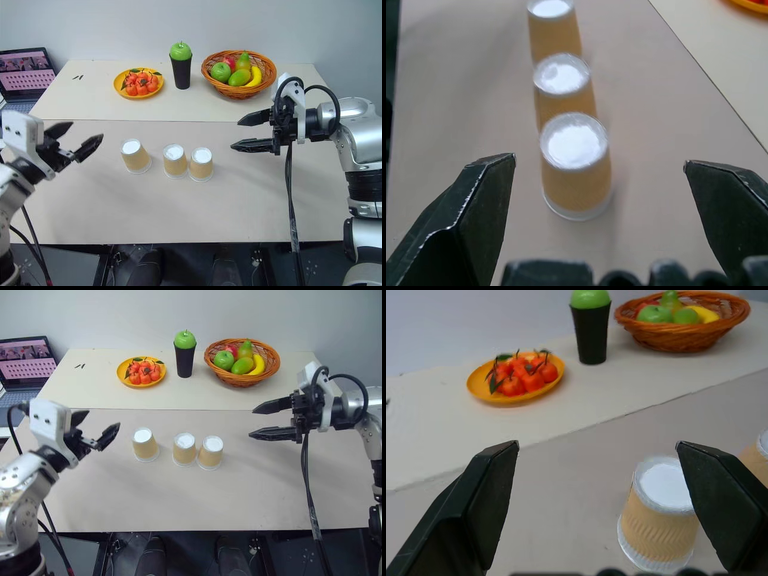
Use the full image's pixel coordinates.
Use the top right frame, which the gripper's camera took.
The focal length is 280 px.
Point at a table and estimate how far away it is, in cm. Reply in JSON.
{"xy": [466, 66], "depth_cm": 38.3}
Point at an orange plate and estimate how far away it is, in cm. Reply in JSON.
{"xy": [766, 9], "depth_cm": 39.5}
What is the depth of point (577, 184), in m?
0.205
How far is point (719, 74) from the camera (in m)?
0.361
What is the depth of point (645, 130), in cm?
31.6
